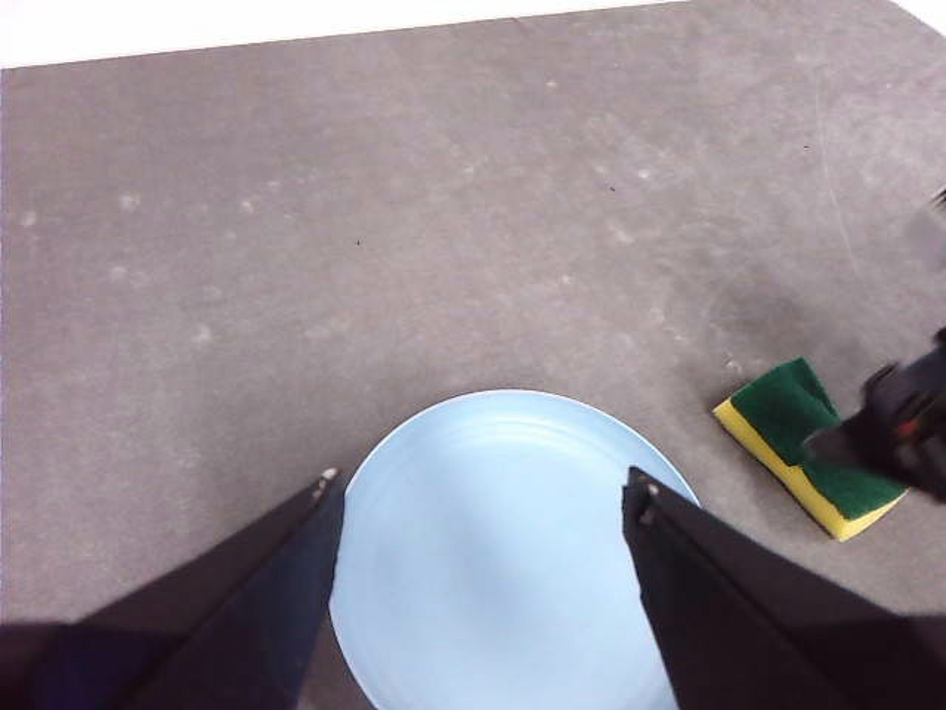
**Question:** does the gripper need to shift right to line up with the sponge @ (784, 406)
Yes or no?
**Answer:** Yes.

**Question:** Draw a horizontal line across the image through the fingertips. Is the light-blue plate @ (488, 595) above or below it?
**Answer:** Below.

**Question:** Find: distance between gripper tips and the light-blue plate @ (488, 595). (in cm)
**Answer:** About 23.9 centimetres.

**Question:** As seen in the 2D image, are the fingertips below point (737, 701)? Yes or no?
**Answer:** No.

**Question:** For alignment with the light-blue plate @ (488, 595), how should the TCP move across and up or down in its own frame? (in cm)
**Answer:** Right: 0.2 centimetres, down: 16.8 centimetres.

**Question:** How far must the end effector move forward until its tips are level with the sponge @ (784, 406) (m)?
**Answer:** About 0.265 metres.

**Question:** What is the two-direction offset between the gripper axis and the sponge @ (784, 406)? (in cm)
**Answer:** Right: 18.6 centimetres, down: 10.3 centimetres.

